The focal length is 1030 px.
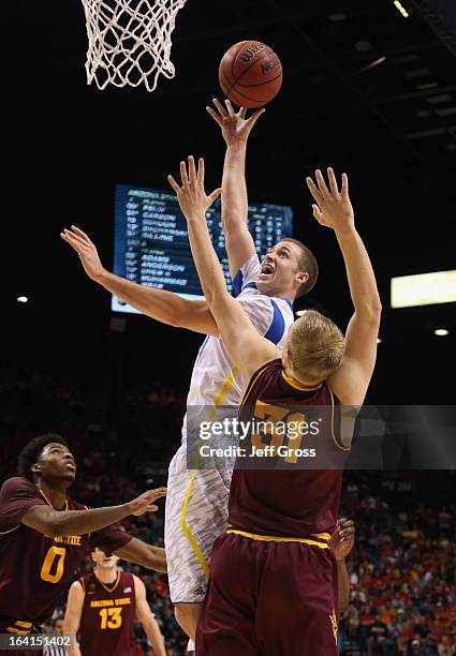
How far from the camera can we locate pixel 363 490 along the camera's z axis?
53.4ft

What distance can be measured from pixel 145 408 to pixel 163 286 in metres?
5.06

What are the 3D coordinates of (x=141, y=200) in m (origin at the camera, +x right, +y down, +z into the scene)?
(-0.97, -1.42, 11.48)

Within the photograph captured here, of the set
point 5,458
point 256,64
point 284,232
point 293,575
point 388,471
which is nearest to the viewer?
point 293,575

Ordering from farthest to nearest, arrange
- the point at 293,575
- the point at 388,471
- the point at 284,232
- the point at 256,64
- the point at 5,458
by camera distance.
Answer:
the point at 388,471, the point at 5,458, the point at 284,232, the point at 256,64, the point at 293,575

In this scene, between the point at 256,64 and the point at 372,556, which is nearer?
the point at 256,64

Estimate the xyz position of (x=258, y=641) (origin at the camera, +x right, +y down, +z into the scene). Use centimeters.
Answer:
(9, 89, 290)

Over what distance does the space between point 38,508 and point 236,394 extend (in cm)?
143

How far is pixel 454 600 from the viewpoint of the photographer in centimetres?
1349

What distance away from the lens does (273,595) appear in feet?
9.53

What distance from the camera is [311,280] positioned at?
12.7 ft

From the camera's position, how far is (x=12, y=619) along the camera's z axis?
15.7ft

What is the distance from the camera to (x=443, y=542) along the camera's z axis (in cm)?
1505

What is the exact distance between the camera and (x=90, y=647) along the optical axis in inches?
271

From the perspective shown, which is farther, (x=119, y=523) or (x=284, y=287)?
(x=119, y=523)

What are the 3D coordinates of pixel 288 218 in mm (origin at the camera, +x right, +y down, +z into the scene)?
(693, -1268, 11820)

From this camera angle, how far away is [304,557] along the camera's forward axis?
2969mm

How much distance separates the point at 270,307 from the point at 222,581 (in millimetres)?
1044

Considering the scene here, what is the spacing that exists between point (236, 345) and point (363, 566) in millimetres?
11350

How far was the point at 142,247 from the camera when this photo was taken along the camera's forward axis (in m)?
11.2

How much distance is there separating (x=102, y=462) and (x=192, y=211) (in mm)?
11844

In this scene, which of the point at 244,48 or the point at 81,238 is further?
the point at 244,48

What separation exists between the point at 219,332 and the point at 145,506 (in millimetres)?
872
